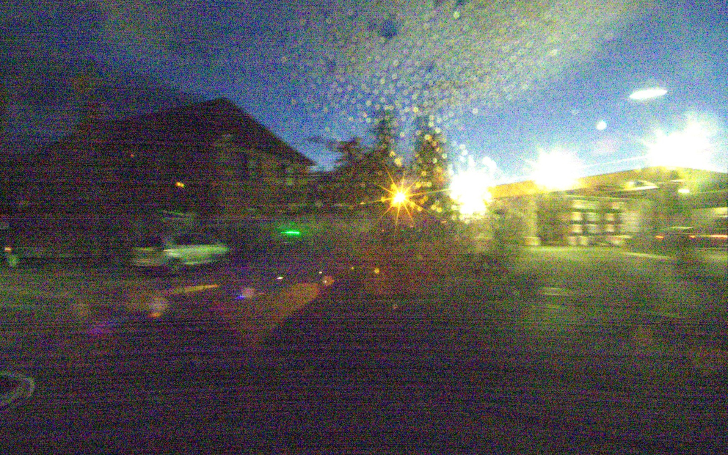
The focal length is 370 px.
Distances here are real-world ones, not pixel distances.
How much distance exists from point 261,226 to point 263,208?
24.2 feet

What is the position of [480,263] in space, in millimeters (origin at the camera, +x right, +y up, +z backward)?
(4340, -1039, -13922)

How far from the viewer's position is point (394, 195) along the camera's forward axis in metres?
9.06

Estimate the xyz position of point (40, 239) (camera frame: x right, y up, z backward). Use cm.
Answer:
(-2400, -37, -2758)

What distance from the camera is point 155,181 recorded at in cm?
2244

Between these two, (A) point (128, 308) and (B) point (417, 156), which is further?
(B) point (417, 156)

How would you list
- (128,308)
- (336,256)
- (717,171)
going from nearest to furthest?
(128,308)
(336,256)
(717,171)

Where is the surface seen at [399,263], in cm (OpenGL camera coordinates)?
(83, -65, -880)

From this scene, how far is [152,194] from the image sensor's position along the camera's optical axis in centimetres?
2258

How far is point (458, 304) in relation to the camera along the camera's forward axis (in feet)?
26.6

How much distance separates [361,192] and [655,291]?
17896 millimetres

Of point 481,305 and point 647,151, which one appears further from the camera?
point 647,151

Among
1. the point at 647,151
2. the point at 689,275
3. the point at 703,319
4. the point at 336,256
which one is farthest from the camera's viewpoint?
the point at 647,151

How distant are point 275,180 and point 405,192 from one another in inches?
654

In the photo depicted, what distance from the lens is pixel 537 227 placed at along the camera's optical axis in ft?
176

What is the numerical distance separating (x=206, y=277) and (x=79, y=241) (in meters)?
18.9

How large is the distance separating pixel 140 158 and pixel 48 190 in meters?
9.96

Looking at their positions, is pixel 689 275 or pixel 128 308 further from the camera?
pixel 689 275

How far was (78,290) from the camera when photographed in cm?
1123

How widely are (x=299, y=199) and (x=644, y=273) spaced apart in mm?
21941

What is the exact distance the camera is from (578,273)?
11869 mm

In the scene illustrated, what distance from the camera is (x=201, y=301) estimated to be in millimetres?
8999

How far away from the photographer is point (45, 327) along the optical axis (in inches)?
265
